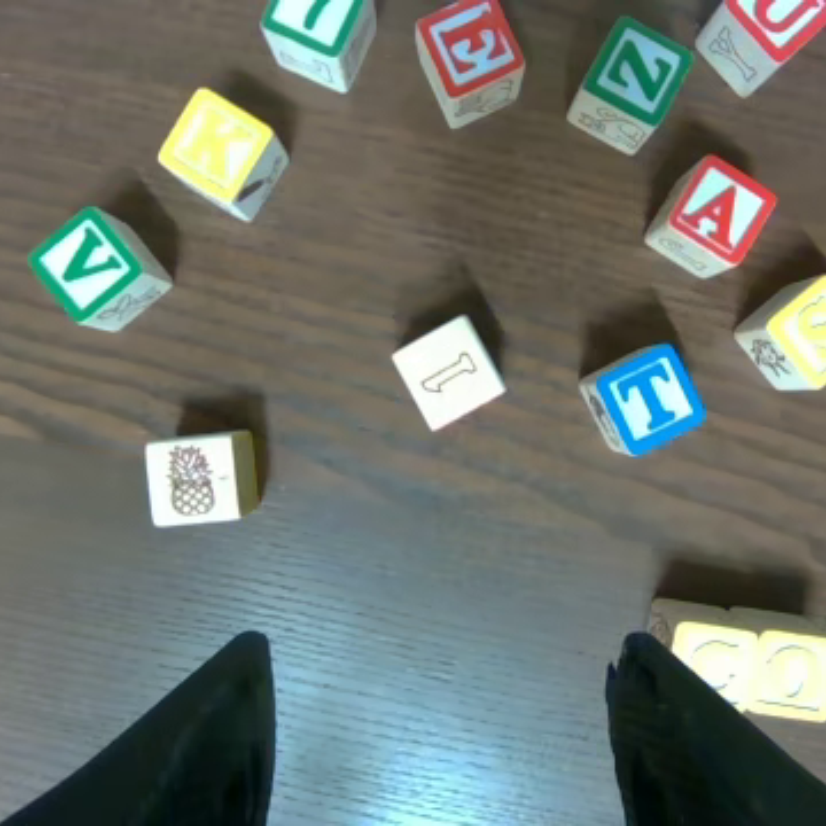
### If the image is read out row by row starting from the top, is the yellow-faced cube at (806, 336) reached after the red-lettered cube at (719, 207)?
yes

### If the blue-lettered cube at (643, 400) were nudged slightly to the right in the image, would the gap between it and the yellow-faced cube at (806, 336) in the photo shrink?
yes

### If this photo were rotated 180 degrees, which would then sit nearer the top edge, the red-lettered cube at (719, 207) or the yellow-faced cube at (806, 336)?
the yellow-faced cube

